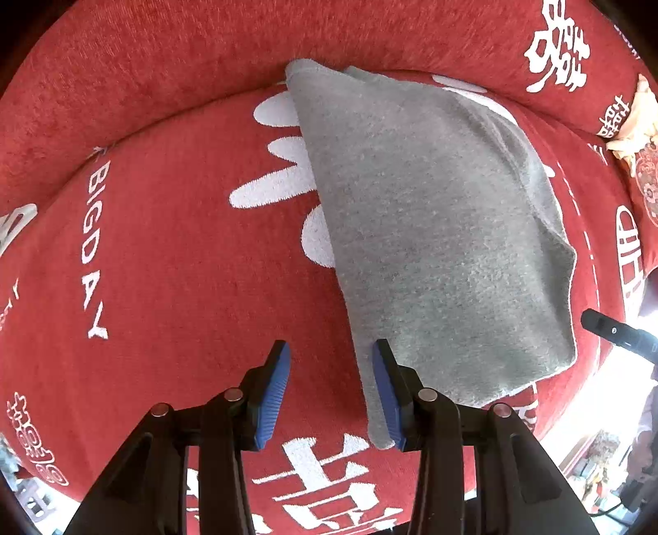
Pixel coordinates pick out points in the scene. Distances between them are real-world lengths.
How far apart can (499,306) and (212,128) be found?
27.5 cm

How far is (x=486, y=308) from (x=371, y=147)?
0.129 metres

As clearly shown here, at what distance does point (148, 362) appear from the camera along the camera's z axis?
153 millimetres

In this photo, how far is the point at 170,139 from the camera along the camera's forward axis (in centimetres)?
18.1

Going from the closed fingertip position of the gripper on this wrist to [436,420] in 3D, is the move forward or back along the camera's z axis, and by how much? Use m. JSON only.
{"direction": "back", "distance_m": 0.067}

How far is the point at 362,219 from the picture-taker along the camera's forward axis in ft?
0.477

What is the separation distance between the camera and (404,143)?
151 mm

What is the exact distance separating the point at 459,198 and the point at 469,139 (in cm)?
6.9

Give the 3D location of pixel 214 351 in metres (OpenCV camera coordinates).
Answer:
(-0.078, 0.048, 0.153)

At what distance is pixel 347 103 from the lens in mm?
156

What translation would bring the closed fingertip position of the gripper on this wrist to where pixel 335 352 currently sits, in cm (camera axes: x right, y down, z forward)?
(0.4, 1.2, 3.2)

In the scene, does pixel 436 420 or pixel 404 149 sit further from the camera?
pixel 404 149

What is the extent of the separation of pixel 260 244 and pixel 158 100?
0.196 meters

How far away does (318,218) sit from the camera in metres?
0.172

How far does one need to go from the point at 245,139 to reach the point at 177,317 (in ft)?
0.497

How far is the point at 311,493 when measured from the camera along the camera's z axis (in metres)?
0.150

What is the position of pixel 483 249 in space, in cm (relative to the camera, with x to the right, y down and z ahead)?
(9.9, -2.0, 14.1)

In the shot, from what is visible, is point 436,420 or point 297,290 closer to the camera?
point 436,420

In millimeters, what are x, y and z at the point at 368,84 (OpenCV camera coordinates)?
(33, -172, 172)

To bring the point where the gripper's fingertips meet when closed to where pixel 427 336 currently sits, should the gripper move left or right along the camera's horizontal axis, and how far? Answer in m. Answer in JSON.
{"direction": "right", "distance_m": 0.057}

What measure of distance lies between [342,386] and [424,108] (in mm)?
225

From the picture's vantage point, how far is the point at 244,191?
6.73 inches

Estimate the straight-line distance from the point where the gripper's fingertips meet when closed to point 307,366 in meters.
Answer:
0.039

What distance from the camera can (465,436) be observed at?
63 millimetres
